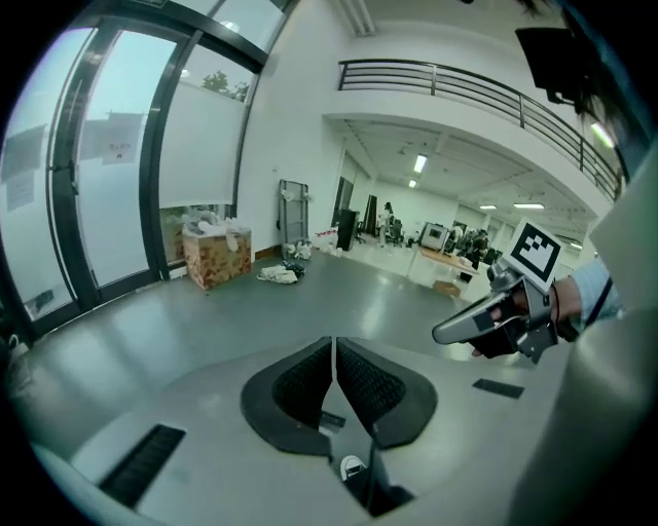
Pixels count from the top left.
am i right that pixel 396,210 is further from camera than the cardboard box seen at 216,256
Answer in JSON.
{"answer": true}
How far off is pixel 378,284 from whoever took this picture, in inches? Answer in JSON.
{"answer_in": 78}
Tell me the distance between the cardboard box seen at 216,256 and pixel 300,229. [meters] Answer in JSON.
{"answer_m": 1.35}
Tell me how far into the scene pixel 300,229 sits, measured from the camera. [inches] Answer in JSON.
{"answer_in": 92}
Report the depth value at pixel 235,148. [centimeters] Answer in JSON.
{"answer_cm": 130}
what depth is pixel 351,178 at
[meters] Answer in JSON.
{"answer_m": 4.42}
